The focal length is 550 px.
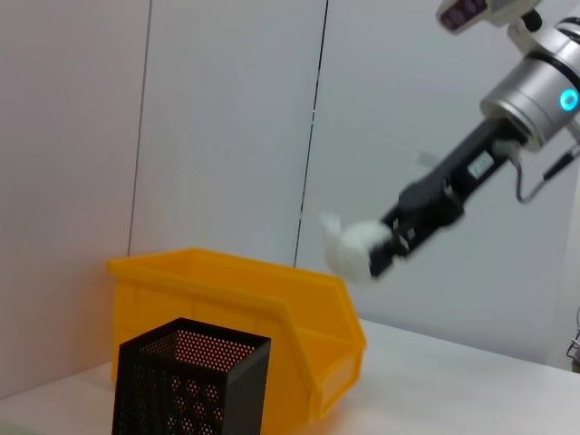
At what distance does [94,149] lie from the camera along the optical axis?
1.700 ft

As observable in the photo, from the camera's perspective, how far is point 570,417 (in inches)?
22.67

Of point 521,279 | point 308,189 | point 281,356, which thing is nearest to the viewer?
point 281,356

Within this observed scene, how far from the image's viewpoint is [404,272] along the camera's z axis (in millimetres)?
865

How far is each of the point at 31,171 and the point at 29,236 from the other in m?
0.055

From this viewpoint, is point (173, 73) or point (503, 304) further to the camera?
point (503, 304)

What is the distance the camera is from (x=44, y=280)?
19.26 inches

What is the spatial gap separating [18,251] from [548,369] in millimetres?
647

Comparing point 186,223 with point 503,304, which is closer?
point 186,223

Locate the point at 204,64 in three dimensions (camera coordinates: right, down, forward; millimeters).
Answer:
(-94, -181, 650)

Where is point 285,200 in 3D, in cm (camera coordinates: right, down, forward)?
(0.2, -3.0, 89.6)

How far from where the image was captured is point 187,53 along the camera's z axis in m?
0.620

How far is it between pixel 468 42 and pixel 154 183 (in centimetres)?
51.9

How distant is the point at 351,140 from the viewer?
90.2 centimetres

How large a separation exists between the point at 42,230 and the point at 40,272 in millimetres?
37

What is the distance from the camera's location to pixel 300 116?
0.897 metres

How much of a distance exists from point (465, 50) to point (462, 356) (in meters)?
0.442

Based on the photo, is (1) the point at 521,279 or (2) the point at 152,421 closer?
(2) the point at 152,421

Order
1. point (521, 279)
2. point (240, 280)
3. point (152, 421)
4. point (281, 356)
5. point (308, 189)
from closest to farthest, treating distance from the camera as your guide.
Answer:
point (152, 421) → point (281, 356) → point (240, 280) → point (521, 279) → point (308, 189)

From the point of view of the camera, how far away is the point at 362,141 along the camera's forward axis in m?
0.894

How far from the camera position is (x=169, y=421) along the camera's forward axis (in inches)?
12.55

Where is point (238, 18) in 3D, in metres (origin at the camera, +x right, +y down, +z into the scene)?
(-0.058, -0.254, 0.702)

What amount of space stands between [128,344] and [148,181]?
0.289 meters
